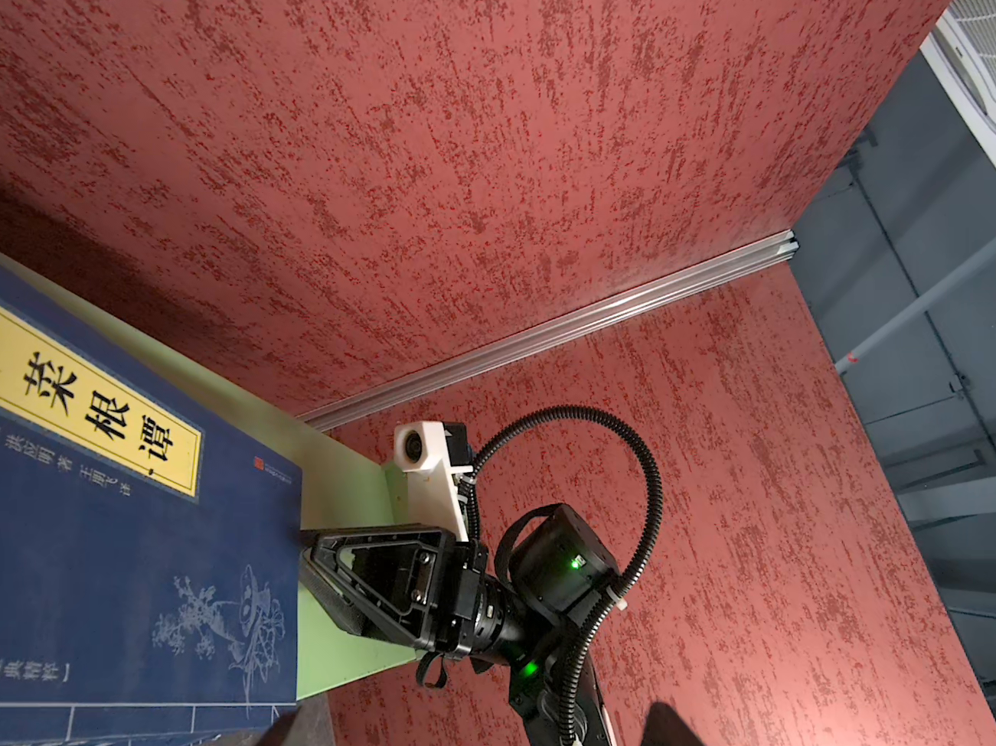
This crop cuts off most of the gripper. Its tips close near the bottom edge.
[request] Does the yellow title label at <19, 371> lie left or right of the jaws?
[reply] left
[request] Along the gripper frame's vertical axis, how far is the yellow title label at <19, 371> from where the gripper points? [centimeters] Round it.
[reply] up: 3 cm
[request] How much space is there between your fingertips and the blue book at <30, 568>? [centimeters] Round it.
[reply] roughly 15 cm
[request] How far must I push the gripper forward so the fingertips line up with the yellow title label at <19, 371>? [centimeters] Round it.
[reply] roughly 9 cm
